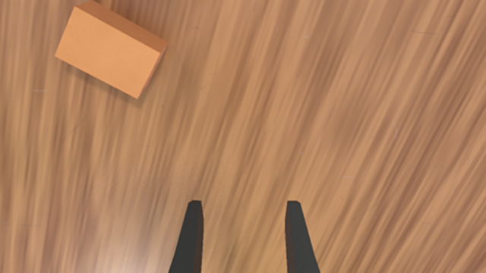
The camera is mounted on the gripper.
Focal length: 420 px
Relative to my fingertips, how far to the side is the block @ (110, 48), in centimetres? Left by 6.6 centimetres
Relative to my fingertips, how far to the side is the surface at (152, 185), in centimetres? Left by 5.9 centimetres
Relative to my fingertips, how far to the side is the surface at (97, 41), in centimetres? Left by 7.2 centimetres
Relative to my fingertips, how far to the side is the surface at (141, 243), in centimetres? Left by 7.0 centimetres
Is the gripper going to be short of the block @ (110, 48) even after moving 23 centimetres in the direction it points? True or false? False
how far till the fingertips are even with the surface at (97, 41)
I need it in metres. 0.104 metres
